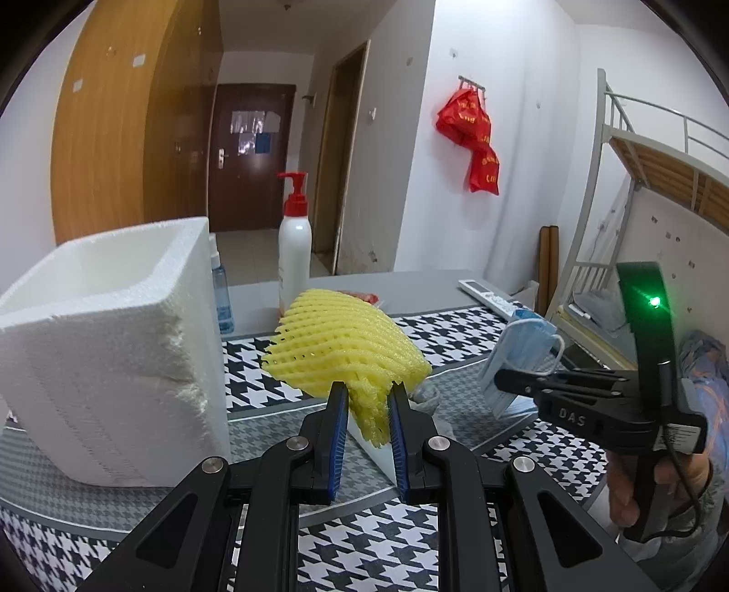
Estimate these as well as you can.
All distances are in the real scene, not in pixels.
1. dist point (x=245, y=194) to point (x=496, y=208)?
119.5 inches
2. What distance is point (x=534, y=377) from the camera at?
7.3 inches
3. camera to point (x=357, y=467) longer than camera to point (x=496, y=208)? Yes or no?
No
